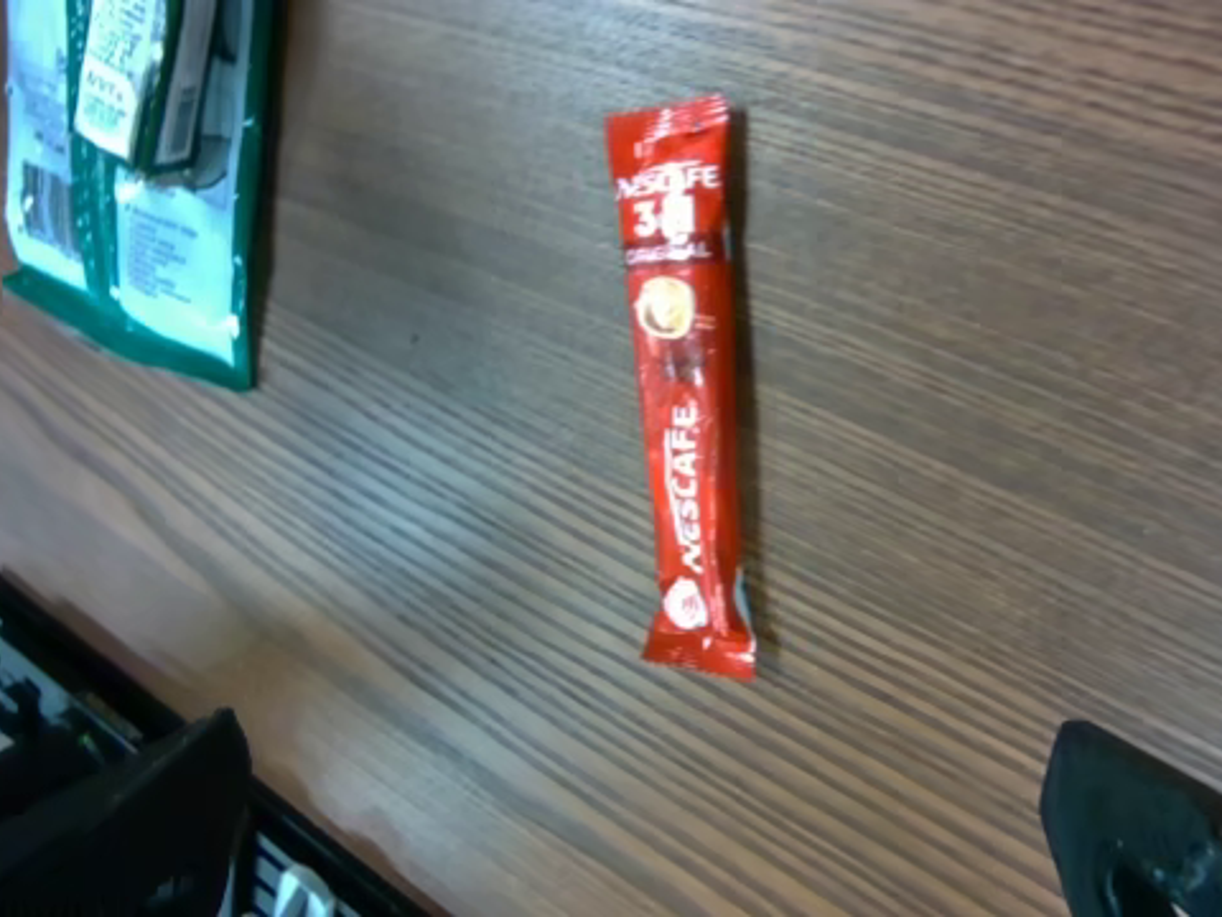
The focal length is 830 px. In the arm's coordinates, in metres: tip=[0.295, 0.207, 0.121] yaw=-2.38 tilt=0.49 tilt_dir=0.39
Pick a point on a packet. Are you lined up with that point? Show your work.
Packet: pixel (668, 141)
Where the gripper would land: (882, 477)
Error right in the picture ≈ -0.057 m
Error up in the picture ≈ 0.082 m
Picture right, in the arm's axes = (cos(yaw), sin(yaw)) = (cos(-2.38), sin(-2.38)) = (-0.724, -0.690)
Picture up, in the arm's axes = (-sin(yaw), cos(yaw)) = (0.690, -0.724)
Move = error right × picture right + error up × picture up = -0.057 × (-0.724, -0.690) + 0.082 × (0.690, -0.724) = (0.098, -0.020) m
Goal = tip + move = (0.295, 0.207) + (0.098, -0.020) = (0.393, 0.187) m
Length of the move = √(0.098² + (-0.020)²) = 0.100 m
Lined up (within 0.02 m)? 0.100 ≥ 0.02, so no
